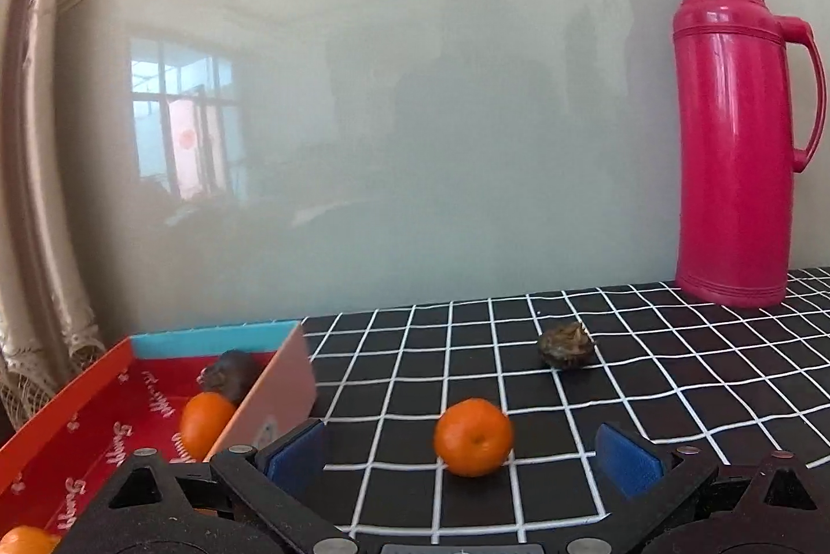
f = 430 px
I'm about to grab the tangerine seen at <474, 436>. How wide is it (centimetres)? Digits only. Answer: 3.8
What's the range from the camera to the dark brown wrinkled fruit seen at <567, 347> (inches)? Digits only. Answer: 11.8
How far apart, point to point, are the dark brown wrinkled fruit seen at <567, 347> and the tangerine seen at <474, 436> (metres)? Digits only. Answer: 0.122
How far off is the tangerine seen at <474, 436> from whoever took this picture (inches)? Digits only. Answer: 8.1
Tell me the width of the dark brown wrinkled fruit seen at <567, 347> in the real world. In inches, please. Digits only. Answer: 1.6
